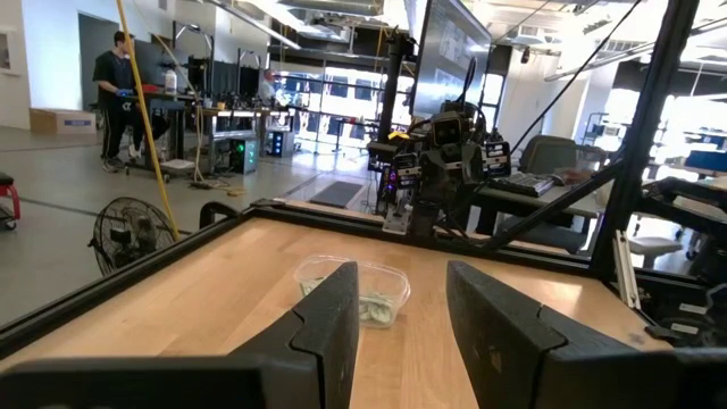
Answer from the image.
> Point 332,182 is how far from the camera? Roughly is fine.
The camera is 4.7 m from point 332,182.
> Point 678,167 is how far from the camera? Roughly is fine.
The camera is 3.7 m from point 678,167.
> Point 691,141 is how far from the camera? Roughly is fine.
The camera is 4.1 m from point 691,141.
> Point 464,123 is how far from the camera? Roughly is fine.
The camera is 0.6 m from point 464,123.
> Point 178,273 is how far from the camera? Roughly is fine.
The camera is 0.5 m from point 178,273.
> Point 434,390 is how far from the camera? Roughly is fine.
The camera is 0.4 m from point 434,390.
